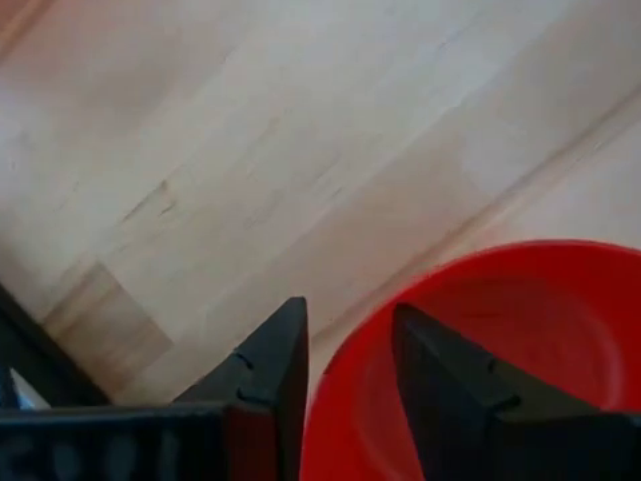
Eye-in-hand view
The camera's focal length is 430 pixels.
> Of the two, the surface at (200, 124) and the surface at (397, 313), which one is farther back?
The surface at (200, 124).
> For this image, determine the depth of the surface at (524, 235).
13.9 cm.
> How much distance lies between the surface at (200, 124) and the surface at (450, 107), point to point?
7.9 cm.
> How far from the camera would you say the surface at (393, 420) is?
14.6 cm.
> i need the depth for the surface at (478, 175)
13.7 cm.
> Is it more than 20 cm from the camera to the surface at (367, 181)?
No.
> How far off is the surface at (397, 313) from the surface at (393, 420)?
6.4 cm.
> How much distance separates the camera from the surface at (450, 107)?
13.4 cm.
